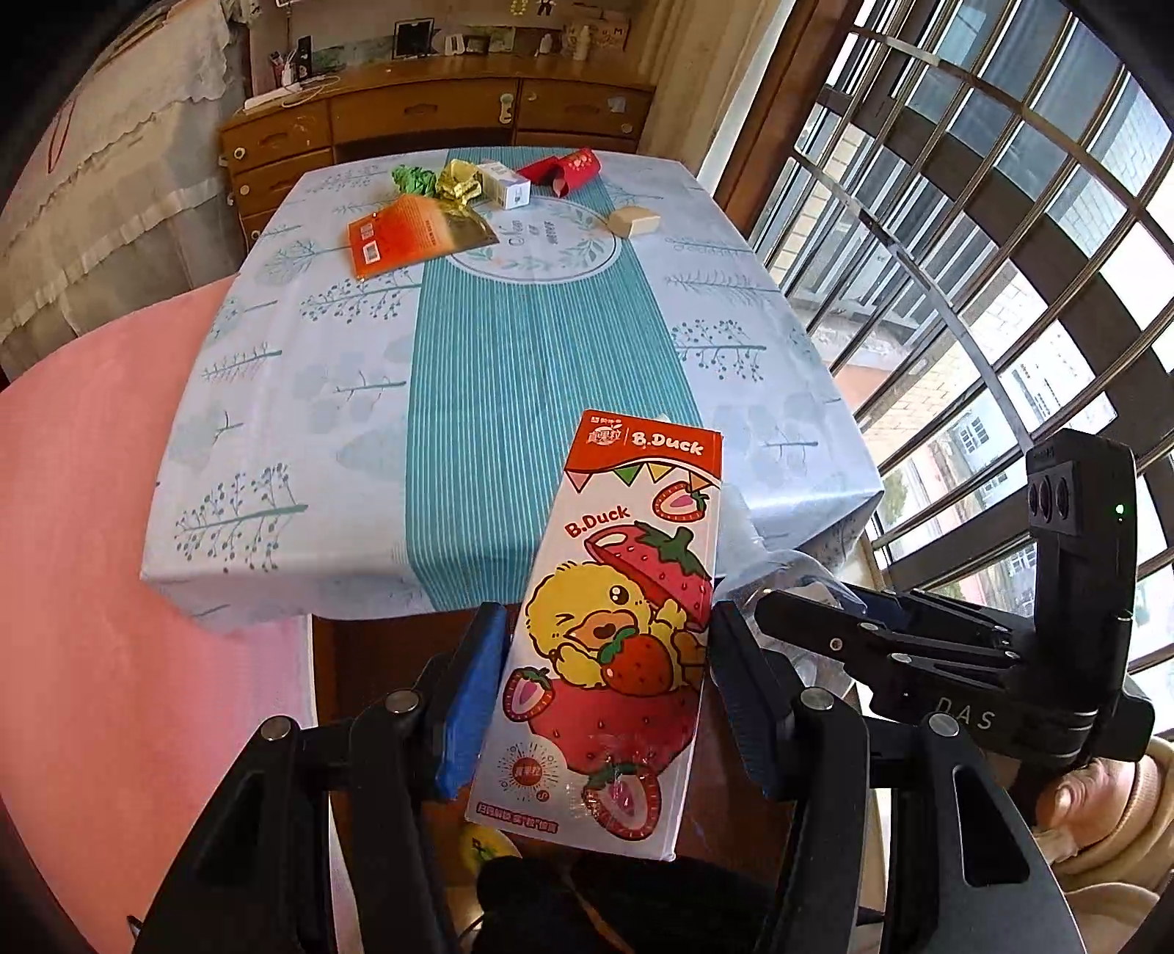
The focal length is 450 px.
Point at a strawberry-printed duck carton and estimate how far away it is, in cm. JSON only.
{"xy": [588, 740], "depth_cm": 9.8}
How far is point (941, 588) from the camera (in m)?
0.612
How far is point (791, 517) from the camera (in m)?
0.367
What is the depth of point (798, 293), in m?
0.902
